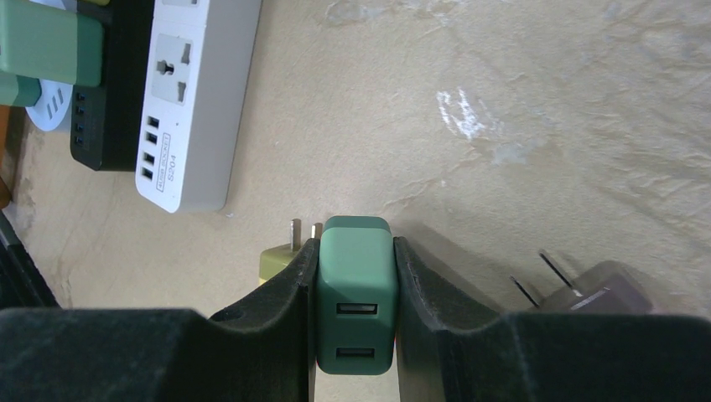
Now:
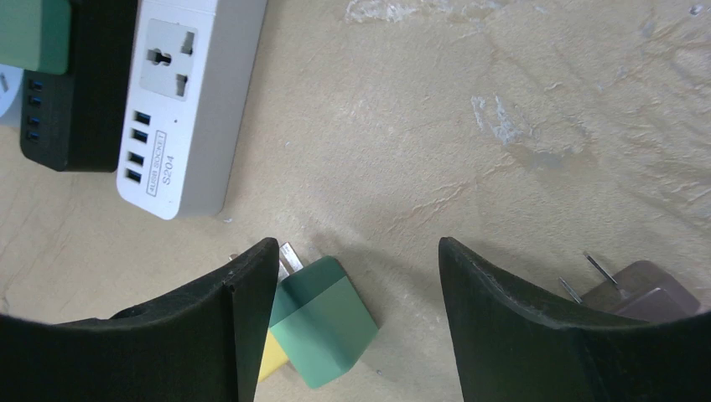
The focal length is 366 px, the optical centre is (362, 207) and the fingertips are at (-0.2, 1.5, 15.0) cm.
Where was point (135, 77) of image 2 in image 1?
[148, 86]
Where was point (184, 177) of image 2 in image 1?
[183, 174]
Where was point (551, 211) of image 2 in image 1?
[515, 207]
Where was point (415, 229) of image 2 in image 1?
[387, 224]
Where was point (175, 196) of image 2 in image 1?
[177, 191]
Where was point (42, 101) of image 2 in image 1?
[84, 110]
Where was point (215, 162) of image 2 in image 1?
[215, 160]
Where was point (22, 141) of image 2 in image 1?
[71, 145]
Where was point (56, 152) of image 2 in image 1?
[94, 154]
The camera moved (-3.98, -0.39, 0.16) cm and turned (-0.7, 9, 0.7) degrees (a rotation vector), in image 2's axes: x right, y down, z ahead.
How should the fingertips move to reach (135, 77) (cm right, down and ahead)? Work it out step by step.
Match in image 1: (148, 86)
Lens distortion: small
Without the rotation = (148, 86) rotated by (0.7, -9, -0.7) degrees = (59, 70)
Shift in x = 59 - 135 = -76 px
Pixels from centre = 59 - 362 = -303 px
Depth = (focal length * move right - pixels from centre * move ahead) / shift = (366 * (-3.98) - (-303) * 0.16) / (-76) = (-1456.68 - (-48.48)) / (-76) = -1408.2 / (-76) = 18.5 cm
Right of the camera ~ -11.6 cm
Down from the camera ~ -6.7 cm
From the fingertips = (right, down, depth) - fingertips = (-11.6, -6.7, 18.5) - (-0.2, 1.5, 15.0) = (-11.4, -8.2, 3.5) cm
Between the fingers? no
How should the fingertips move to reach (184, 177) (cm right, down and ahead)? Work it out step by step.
Match in image 1: (183, 174)
Lens distortion: small
Without the rotation = (183, 174) rotated by (0.7, -9, -0.7) degrees = (104, 169)
Shift in x = 104 - 184 = -80 px
Pixels from centre = 104 - 362 = -258 px
Depth = (focal length * move right - pixels from centre * move ahead) / shift = (366 * (-3.98) - (-258) * 0.16) / (-80) = (-1456.68 - (-41.28)) / (-80) = -1415.4 / (-80) = 17.7 cm
Right of the camera ~ -8.8 cm
Down from the camera ~ -1.4 cm
From the fingertips = (right, down, depth) - fingertips = (-8.8, -1.4, 17.7) - (-0.2, 1.5, 15.0) = (-8.6, -2.9, 2.7) cm
Between the fingers? no
